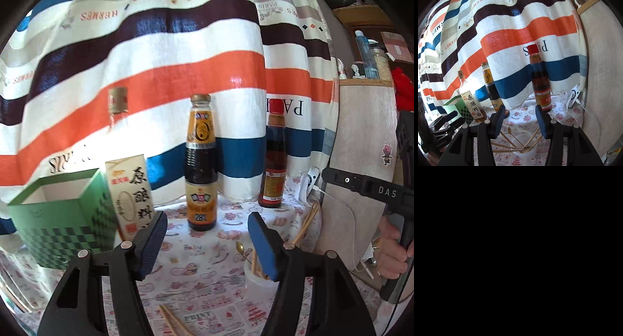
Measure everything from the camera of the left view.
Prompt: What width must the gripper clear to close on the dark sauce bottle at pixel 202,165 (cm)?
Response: About 5.0 cm

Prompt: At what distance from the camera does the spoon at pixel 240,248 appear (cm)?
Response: About 25.9 cm

